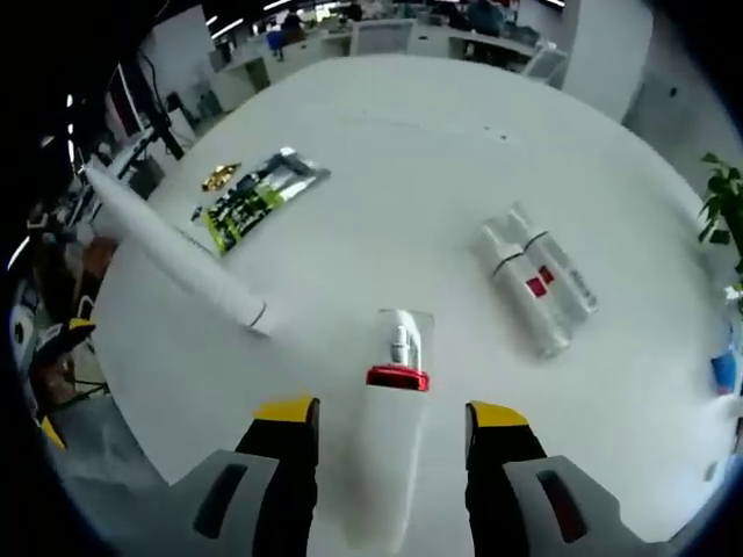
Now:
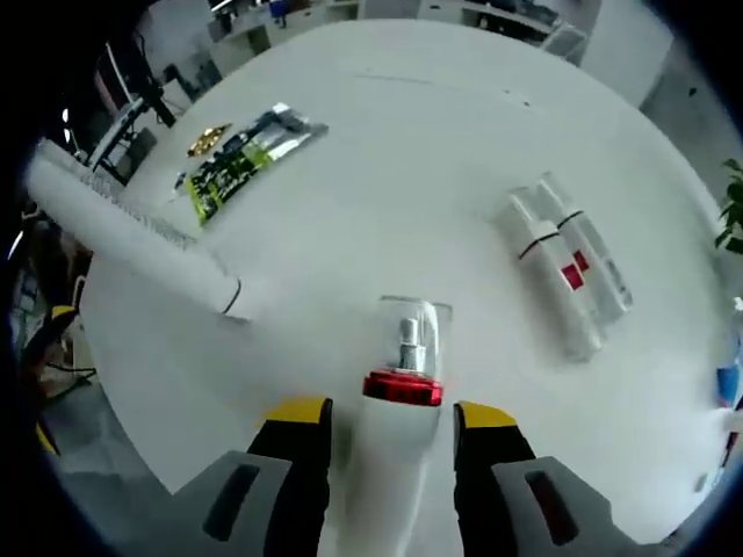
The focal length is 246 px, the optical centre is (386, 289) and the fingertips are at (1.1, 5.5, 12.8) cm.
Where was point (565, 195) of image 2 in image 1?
[530, 221]
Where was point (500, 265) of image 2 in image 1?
[476, 283]
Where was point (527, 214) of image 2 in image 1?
[496, 240]
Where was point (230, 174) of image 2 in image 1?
[246, 211]
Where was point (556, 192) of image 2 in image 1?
[524, 218]
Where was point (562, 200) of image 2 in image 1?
[528, 225]
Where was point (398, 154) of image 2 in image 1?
[390, 195]
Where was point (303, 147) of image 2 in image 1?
[310, 190]
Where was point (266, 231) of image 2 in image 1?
[282, 262]
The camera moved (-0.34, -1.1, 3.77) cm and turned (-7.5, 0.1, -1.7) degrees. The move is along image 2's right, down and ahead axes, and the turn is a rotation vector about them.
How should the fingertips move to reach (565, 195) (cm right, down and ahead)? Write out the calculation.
Same point in image 1: (530, 221)
Lens distortion: too large to triangulate
Depth by eye ~ 13.9 cm
Right of the camera ~ 13.6 cm
Down from the camera ~ -7.2 cm
From the fingertips = (right, down, depth) - fingertips = (13.6, -7.2, 13.9) - (1.1, 5.5, 12.8) = (12.5, -12.7, 1.1) cm
Between the fingers? no
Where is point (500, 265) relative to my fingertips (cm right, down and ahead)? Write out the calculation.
Same point in image 1: (476, 283)
Lens distortion: too large to triangulate
Depth by eye ~ 15.3 cm
Right of the camera ~ 7.8 cm
Down from the camera ~ -1.7 cm
From the fingertips = (right, down, depth) - fingertips = (7.8, -1.7, 15.3) - (1.1, 5.5, 12.8) = (6.7, -7.2, 2.5) cm
Between the fingers? no
